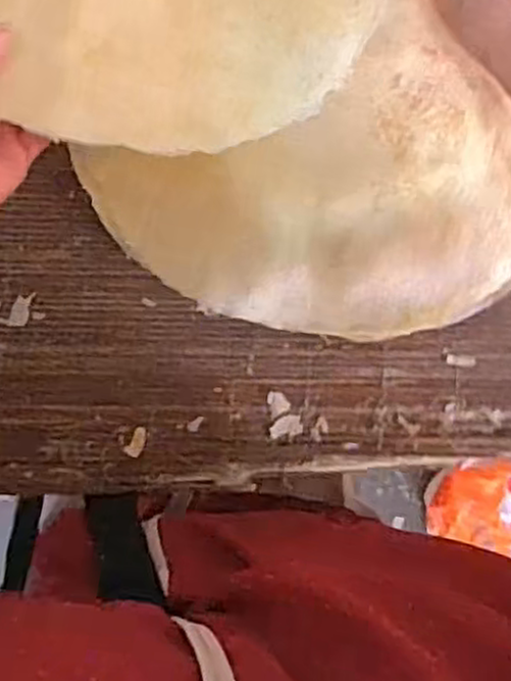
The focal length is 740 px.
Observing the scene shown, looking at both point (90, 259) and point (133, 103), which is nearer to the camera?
point (133, 103)

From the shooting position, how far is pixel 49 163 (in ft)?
1.563

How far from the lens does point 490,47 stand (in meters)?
0.393

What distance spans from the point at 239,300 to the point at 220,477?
114 millimetres

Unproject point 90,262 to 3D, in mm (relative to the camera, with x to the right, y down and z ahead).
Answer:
(-110, -52, 491)

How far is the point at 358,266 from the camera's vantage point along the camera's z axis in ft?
1.591

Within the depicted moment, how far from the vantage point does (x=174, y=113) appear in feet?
1.419

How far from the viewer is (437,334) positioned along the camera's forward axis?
50.1 centimetres

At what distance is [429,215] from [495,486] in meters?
0.854

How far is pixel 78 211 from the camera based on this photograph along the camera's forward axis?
48.7 centimetres

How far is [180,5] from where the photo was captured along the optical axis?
0.437 metres

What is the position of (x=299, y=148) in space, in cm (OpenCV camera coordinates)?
(2.8, -12.4, 46.4)

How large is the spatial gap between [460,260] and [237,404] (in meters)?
0.175

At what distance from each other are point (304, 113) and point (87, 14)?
14.8 cm

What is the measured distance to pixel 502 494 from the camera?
122.5cm

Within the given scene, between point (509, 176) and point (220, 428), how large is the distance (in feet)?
0.826

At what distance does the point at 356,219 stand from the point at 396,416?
0.132 m

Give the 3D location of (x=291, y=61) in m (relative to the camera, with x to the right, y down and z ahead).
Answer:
(0.023, -0.179, 0.453)

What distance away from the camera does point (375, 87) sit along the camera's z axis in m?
0.469
